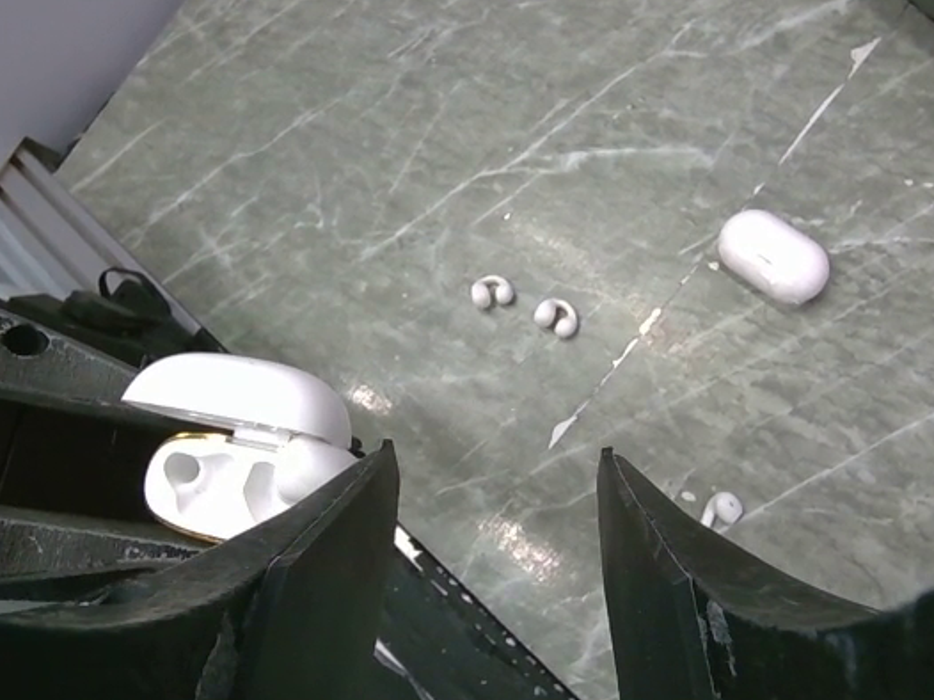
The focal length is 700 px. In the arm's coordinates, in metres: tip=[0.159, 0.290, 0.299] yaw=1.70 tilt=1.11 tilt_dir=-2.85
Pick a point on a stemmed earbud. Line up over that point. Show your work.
Stemmed earbud: pixel (720, 509)
Spot straight below the gripper: (659, 506)
Error right in the picture ≈ 0.035 m
Error up in the picture ≈ -0.003 m
Picture right, in the arm's axes = (cos(yaw), sin(yaw)) = (cos(1.70), sin(1.70)) = (-0.129, 0.992)
Picture up, in the arm's axes = (-sin(yaw), cos(yaw)) = (-0.992, -0.129)
Move = error right × picture right + error up × picture up = 0.035 × (-0.129, 0.992) + (-0.003) × (-0.992, -0.129) = (-0.002, 0.035) m
Target = tip + move = (0.159, 0.290) + (-0.002, 0.035) = (0.157, 0.325) m
Distance to move = √((-0.002)² + 0.035²) = 0.035 m
Lined up already (within 0.02 m)? 0.035 ≥ 0.02, so no
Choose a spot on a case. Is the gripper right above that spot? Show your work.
Case: pixel (229, 448)
Spot straight below the gripper: (659, 506)
Error right in the picture ≈ -0.059 m
Error up in the picture ≈ 0.005 m
Picture right, in the arm's axes = (cos(yaw), sin(yaw)) = (cos(1.70), sin(1.70)) = (-0.129, 0.992)
Picture up, in the arm's axes = (-sin(yaw), cos(yaw)) = (-0.992, -0.129)
Move = error right × picture right + error up × picture up = -0.059 × (-0.129, 0.992) + 0.005 × (-0.992, -0.129) = (0.003, -0.059) m
Target = tip + move = (0.159, 0.290) + (0.003, -0.059) = (0.162, 0.231) m
Distance to move = √(0.003² + (-0.059)²) = 0.059 m
Lined up (within 0.02 m)? 0.059 ≥ 0.02, so no
